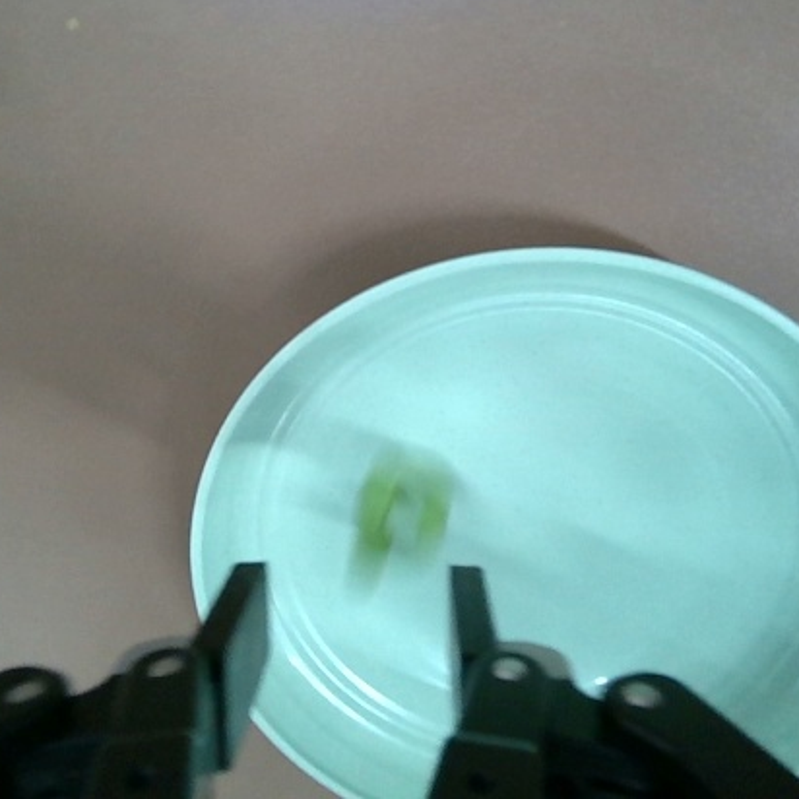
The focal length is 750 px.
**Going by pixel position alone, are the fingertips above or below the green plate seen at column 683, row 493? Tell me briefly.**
The fingertips appear below the green plate seen at column 683, row 493 in the shot.

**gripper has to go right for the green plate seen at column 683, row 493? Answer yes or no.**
Yes.

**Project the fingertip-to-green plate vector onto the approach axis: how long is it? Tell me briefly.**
Around 5.2 cm forward.

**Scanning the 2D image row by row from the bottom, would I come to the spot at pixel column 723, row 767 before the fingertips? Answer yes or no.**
Yes.

